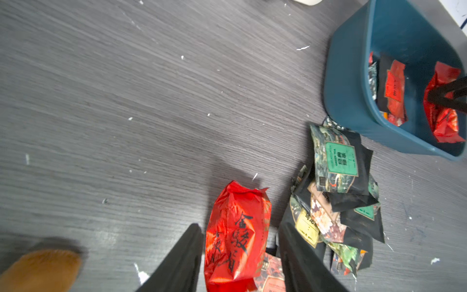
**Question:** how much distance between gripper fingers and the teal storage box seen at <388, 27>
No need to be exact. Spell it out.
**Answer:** Thirty-three centimetres.

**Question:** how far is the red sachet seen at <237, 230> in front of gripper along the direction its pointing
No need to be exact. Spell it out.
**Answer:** Three centimetres.

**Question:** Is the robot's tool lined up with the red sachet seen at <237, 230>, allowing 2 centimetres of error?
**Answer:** No.

